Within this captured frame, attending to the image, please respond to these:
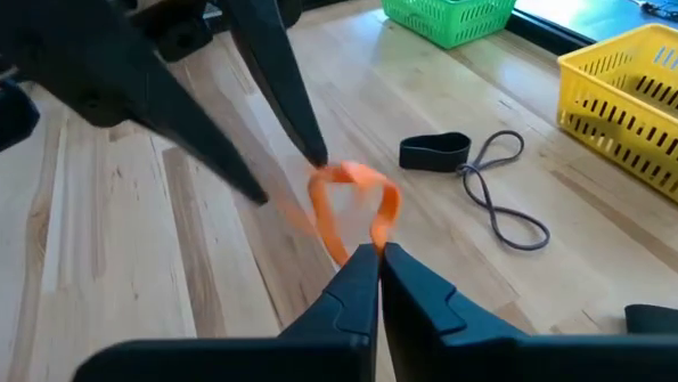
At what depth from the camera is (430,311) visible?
0.07 m

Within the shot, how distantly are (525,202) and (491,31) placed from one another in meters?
0.26

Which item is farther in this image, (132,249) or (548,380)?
(132,249)

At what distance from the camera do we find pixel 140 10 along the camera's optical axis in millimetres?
120

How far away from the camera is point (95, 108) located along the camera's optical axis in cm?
12.2

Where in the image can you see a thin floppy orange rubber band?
(352,208)

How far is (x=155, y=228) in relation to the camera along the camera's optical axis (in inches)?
10.55

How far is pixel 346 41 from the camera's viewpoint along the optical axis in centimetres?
44.9

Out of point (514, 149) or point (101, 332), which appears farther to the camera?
point (514, 149)

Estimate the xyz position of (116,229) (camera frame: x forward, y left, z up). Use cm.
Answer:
(27.0, 16.1, -2.8)

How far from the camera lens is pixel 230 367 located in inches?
1.36

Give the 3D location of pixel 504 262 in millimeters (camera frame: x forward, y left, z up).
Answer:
(225, -102, -44)

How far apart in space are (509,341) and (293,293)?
19.6 cm

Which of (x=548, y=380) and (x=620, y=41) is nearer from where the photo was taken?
(x=548, y=380)

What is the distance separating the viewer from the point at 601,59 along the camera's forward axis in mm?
291

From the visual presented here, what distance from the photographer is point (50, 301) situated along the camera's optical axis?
233mm

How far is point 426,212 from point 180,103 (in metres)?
0.19

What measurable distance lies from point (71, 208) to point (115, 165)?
0.05 meters
